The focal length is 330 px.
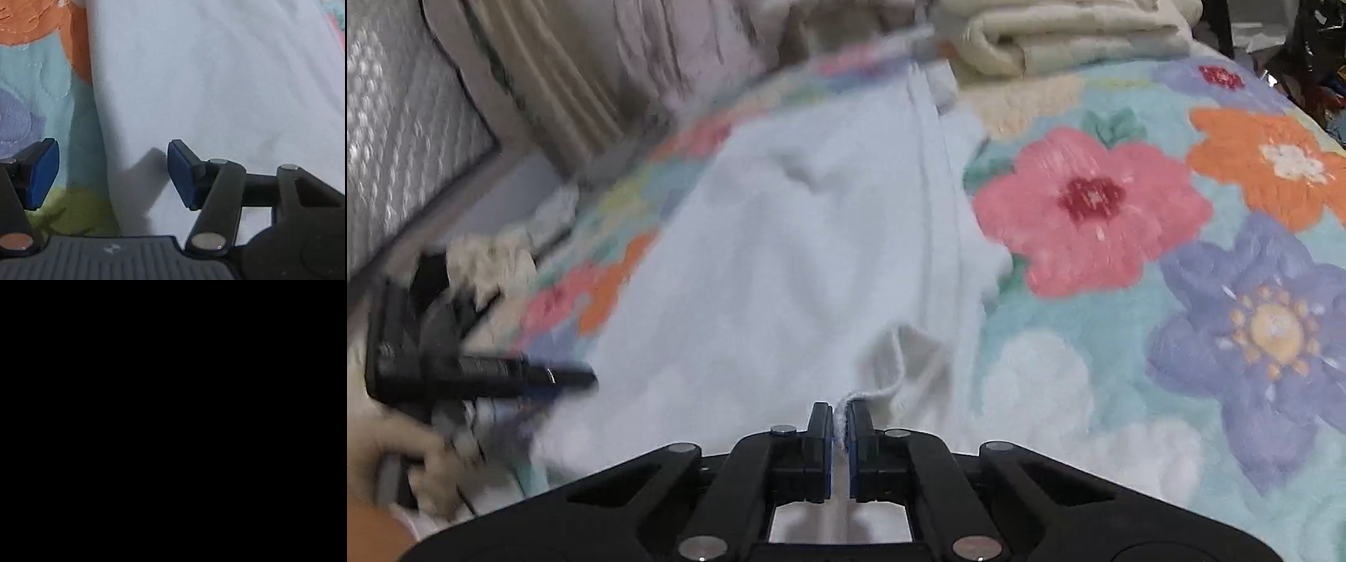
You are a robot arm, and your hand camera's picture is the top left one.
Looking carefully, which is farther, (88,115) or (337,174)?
(337,174)

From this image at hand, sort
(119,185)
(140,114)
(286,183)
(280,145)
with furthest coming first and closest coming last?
(280,145)
(140,114)
(119,185)
(286,183)

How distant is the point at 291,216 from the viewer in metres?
0.073

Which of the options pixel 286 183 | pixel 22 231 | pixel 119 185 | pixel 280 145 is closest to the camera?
pixel 22 231

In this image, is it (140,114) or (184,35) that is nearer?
(140,114)

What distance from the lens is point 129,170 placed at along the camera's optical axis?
0.158m

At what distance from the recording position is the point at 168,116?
18.7cm

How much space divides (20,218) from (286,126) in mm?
210

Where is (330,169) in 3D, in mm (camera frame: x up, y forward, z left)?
(-28, 240, -125)

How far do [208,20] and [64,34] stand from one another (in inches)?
4.91

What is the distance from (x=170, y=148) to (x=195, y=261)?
8.8cm

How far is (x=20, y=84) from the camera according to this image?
15.2cm

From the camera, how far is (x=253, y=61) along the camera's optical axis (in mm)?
256

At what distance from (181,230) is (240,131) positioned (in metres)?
0.085

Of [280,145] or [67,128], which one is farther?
[280,145]

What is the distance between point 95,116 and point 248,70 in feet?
0.432

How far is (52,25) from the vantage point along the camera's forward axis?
0.177 m

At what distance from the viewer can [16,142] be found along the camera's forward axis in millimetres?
143

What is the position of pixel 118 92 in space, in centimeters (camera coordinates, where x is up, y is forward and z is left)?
(2.5, 17.3, 2.9)

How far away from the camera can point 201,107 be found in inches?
8.09

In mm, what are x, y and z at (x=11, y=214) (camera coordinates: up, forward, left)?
(-19, 70, 37)

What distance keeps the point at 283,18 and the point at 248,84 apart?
119 millimetres

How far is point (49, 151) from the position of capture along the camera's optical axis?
0.402ft
